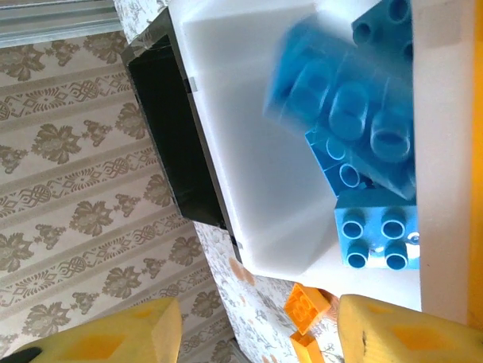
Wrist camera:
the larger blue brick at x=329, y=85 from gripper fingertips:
3.2 in
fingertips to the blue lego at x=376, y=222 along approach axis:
1.7 in
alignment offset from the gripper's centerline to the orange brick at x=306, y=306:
right by 1.7 in, down by 5.4 in
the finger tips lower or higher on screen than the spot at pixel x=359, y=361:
higher
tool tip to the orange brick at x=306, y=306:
7.7 in
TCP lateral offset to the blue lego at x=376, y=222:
right by 2.0 in
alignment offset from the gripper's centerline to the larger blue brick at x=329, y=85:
right by 1.0 in, up by 2.3 in
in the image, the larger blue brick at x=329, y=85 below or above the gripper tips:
above
